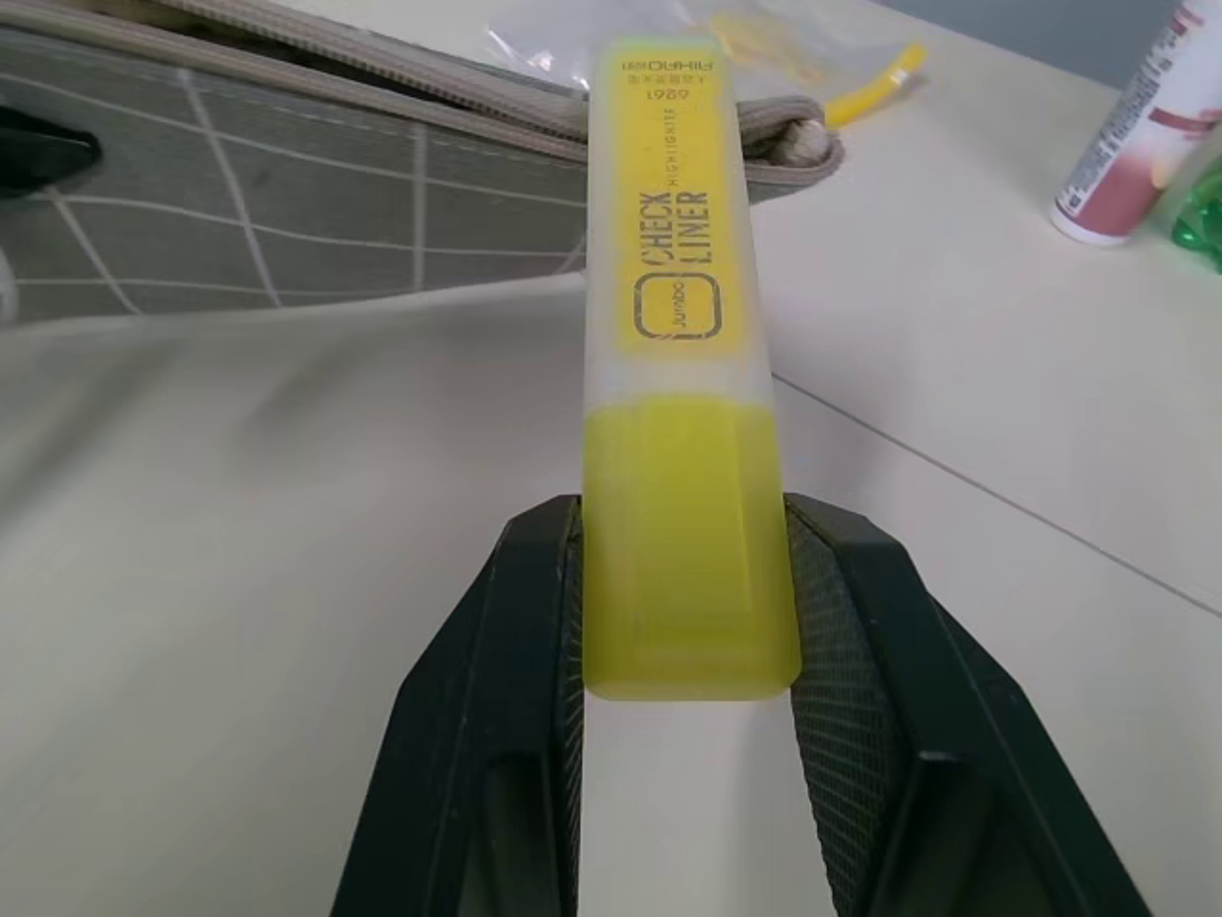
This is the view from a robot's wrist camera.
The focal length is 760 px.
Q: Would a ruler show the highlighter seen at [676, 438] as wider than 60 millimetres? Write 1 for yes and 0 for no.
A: 0
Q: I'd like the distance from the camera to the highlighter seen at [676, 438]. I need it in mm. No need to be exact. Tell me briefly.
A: 97 millimetres from the camera.
